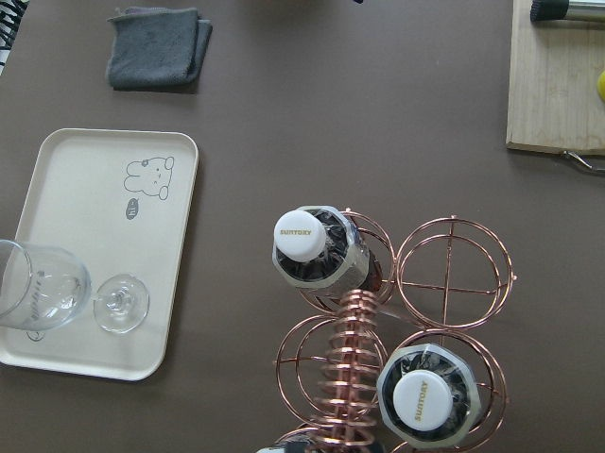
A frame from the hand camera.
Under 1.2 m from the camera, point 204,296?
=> yes
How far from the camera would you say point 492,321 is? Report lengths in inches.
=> 18.7 in from the camera.
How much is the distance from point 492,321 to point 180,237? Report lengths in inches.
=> I'd say 14.6 in.
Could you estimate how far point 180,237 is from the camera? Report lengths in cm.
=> The depth is 53.7 cm.
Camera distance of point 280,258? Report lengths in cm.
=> 32.8 cm or so.
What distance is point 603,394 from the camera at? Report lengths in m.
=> 0.445 m, roughly.
